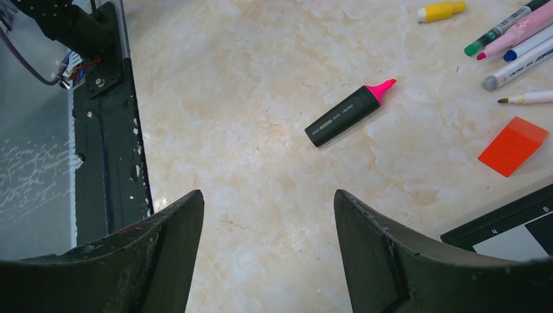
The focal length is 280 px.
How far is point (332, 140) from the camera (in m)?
0.28
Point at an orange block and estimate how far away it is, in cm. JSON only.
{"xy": [521, 137], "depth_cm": 20.9}
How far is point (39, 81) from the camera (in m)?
0.52
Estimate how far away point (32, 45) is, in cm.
57.4
